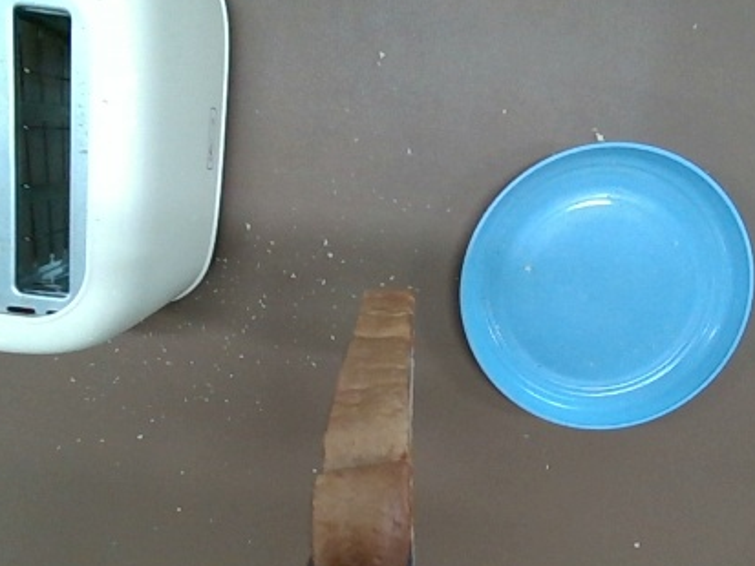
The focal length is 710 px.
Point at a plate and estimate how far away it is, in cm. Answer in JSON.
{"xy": [609, 263], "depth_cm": 49.2}
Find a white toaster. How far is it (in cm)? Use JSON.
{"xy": [41, 39], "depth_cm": 32.4}
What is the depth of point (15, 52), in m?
0.310
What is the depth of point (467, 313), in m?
0.483
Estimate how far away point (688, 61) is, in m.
0.467
